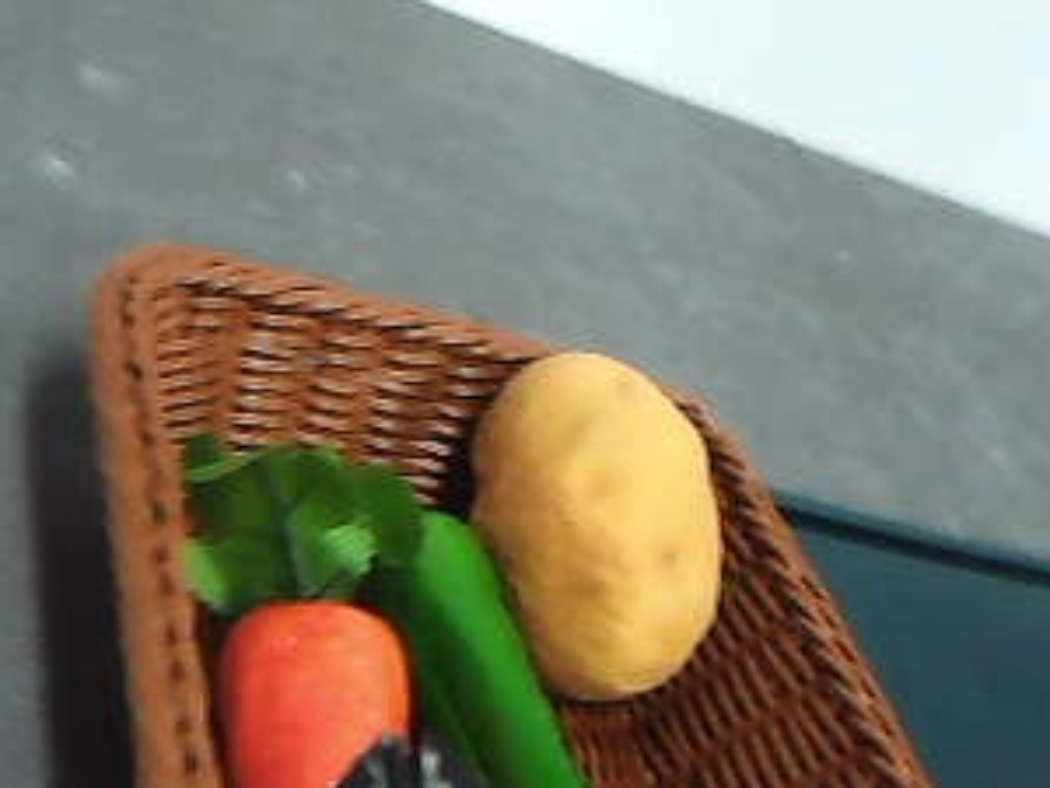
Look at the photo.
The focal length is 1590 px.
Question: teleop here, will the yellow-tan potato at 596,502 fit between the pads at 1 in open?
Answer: No.

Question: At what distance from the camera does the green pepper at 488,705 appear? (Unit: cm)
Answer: 36 cm.

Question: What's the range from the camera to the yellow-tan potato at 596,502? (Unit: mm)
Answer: 392 mm.

